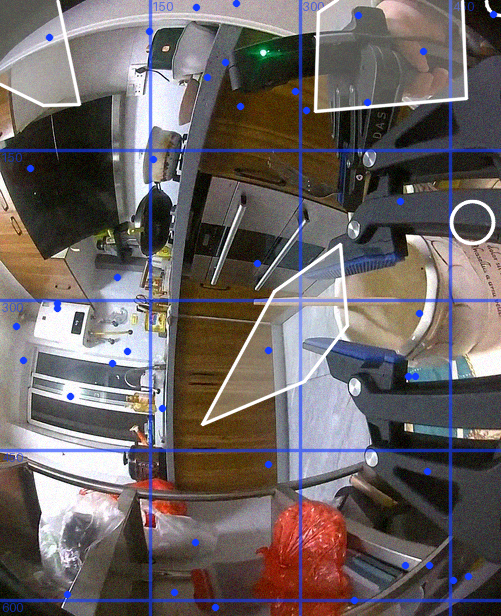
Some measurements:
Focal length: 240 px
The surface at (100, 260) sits 162.2 cm from the camera.
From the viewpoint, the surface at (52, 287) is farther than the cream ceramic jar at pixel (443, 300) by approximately 124.6 cm.
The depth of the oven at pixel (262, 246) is 88.6 cm.
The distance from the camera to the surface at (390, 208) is 6.1 cm.
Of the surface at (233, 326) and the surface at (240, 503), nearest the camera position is the surface at (240, 503).
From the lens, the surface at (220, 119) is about 41.1 cm away.
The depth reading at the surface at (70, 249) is 114.8 cm.
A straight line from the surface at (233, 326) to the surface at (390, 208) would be 153.5 cm long.
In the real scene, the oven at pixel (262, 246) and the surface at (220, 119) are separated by 52.5 cm, point to point.
